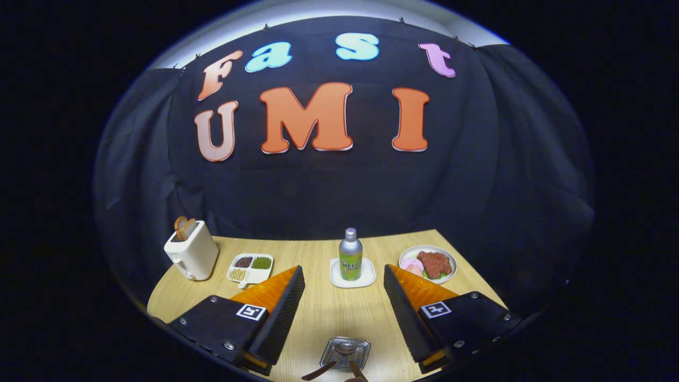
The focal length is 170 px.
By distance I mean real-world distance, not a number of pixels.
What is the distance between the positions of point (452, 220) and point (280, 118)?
91.5cm

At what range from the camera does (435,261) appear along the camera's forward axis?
1.522ft

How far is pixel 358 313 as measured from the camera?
0.335 meters

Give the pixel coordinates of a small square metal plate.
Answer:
[346, 353]

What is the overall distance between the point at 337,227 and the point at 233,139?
2.122ft

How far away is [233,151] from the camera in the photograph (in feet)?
2.019

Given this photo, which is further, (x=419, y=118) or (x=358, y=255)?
(x=419, y=118)

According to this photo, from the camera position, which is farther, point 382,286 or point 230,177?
point 230,177

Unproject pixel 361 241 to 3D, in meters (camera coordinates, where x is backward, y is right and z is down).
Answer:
(-0.667, 0.069, 0.198)

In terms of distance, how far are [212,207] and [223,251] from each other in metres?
0.334

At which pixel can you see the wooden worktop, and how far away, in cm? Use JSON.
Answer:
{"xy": [318, 313], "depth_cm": 33.9}

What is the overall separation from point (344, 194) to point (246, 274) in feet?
1.636

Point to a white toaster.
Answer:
[191, 250]

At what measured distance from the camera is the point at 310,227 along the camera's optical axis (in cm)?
76.7

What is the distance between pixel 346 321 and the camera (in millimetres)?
312

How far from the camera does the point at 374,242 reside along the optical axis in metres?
0.650

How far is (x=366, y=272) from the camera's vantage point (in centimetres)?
48.1

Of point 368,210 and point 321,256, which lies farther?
point 368,210

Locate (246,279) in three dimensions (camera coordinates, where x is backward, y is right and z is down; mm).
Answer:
(-427, -308, 296)

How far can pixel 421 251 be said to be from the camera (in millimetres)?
543

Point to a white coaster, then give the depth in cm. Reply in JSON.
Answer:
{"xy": [367, 278], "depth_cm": 45.9}
